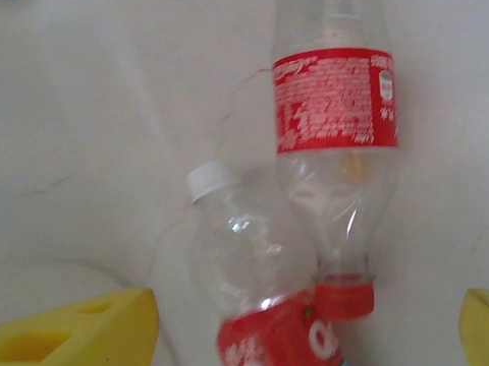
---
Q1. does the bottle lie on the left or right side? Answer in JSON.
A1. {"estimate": "right"}

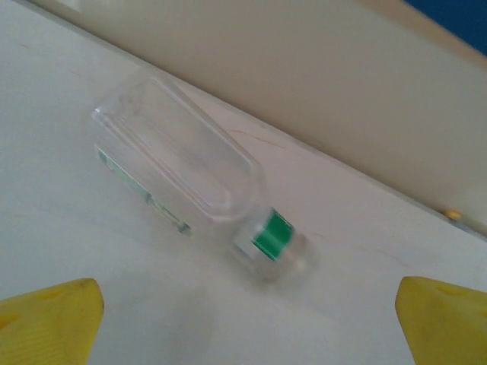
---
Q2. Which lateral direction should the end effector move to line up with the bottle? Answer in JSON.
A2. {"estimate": "left"}

